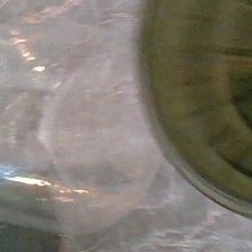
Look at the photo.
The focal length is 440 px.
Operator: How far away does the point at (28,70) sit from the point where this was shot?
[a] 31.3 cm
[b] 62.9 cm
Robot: a
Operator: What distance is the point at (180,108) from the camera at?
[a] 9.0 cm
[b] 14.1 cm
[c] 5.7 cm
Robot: b
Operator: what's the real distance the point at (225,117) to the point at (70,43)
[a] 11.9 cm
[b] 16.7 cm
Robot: b
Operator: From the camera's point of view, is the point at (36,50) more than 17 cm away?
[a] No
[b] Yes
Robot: b
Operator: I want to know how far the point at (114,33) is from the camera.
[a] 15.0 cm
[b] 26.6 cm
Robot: b
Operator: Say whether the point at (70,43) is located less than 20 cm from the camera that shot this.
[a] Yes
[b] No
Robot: b
